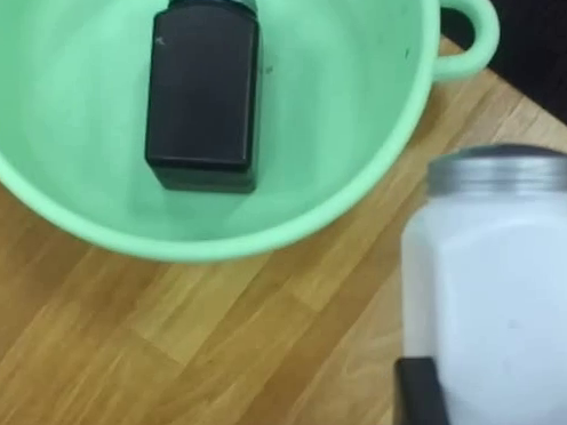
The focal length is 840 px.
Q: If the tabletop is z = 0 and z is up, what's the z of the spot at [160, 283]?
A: approximately 0.0 cm
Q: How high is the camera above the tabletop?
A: approximately 31.1 cm
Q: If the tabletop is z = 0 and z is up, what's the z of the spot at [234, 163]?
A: approximately 3.9 cm
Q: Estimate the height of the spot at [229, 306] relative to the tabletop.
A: approximately 0.0 cm
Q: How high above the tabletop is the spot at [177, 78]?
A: approximately 4.1 cm
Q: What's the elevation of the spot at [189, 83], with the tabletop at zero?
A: approximately 4.1 cm
